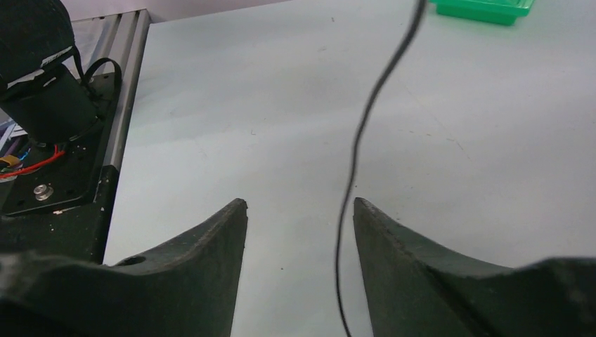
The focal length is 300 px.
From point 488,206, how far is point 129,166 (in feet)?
1.03

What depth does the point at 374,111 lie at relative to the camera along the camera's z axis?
12.23 inches

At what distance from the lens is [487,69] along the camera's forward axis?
345mm

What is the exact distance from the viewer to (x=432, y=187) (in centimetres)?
24.7

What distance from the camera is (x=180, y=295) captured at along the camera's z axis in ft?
0.22

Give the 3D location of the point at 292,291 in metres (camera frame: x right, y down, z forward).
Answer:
(-0.005, 0.081, 0.201)

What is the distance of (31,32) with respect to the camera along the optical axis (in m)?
0.23

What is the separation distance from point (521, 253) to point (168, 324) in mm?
232

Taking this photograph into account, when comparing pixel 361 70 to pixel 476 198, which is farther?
pixel 361 70

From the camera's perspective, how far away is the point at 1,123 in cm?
33.9

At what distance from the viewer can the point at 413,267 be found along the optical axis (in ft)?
0.23

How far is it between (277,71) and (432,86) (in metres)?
0.18

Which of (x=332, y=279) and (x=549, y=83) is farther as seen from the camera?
(x=549, y=83)

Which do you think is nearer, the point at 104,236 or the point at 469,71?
the point at 104,236

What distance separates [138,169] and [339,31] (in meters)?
0.32

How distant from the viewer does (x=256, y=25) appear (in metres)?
0.46

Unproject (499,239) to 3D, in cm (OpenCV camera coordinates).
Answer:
(14.2, 5.0, 21.5)
